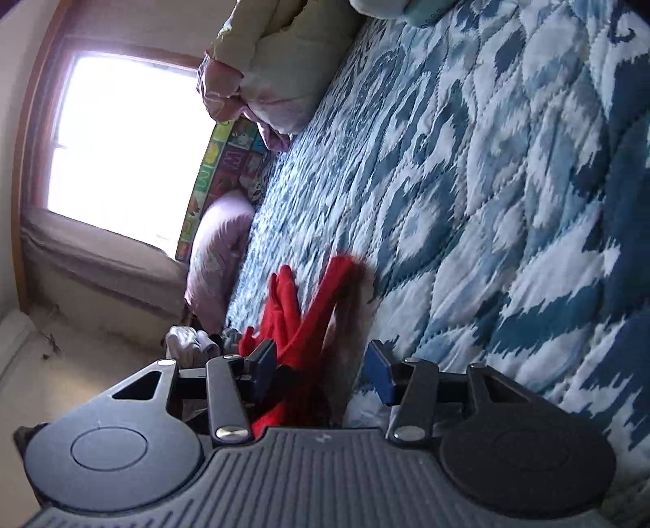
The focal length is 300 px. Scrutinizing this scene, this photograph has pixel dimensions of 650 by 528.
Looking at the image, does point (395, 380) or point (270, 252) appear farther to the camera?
point (270, 252)

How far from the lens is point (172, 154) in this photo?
1.601m

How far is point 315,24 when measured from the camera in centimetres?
57.4

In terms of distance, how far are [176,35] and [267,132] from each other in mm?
1094

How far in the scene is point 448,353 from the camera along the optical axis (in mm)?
119

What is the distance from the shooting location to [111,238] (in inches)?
66.52

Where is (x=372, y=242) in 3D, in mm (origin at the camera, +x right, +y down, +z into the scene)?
(37, -23, 217)

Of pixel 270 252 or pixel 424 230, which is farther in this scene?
pixel 270 252

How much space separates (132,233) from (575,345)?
86.32 inches

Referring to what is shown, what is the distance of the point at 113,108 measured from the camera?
1.367 m

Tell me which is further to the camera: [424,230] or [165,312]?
[165,312]

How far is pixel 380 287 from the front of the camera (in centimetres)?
18.7

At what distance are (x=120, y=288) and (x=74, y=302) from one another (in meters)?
0.590

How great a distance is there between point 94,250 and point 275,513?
7.511ft

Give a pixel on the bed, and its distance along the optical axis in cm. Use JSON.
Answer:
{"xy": [488, 203], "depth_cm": 12.0}

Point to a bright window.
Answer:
(122, 142)

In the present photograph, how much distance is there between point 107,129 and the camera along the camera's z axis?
142.1 cm

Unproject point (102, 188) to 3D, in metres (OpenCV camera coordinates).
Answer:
(-1.486, -0.575, 1.584)

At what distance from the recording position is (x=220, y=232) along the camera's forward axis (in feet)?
4.307
